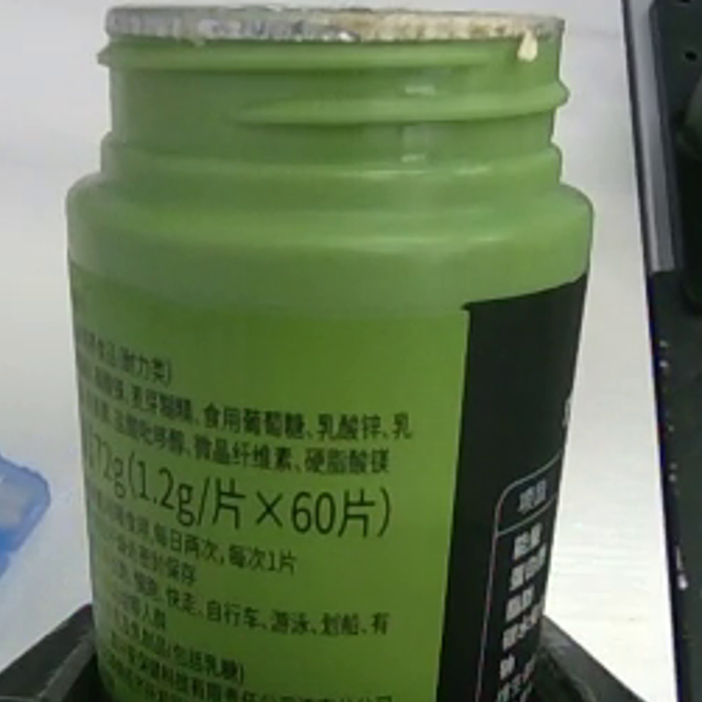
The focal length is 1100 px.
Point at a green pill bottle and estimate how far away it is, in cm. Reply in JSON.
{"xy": [331, 233], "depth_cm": 8.4}
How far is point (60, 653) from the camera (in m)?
0.12
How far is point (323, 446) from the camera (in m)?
0.09
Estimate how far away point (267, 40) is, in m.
0.08
